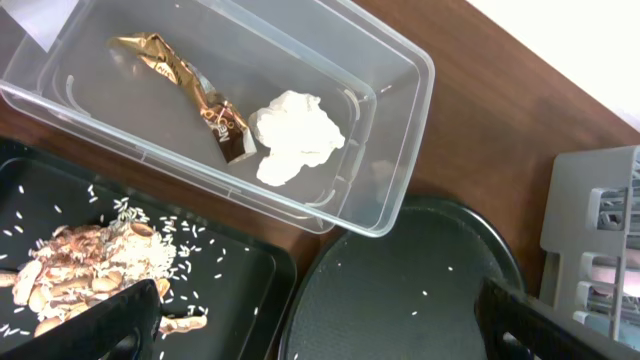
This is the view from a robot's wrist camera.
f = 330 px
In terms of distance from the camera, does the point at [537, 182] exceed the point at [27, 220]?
Yes.

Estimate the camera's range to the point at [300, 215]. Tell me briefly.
The distance from the camera to the point at [300, 215] is 13.9 inches.

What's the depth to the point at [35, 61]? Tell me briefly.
The depth of the point at [35, 61] is 10.9 inches.

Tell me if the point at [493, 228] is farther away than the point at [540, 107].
No.

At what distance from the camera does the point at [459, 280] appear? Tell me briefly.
In this image, the depth of the point at [459, 280] is roughly 16.9 inches.

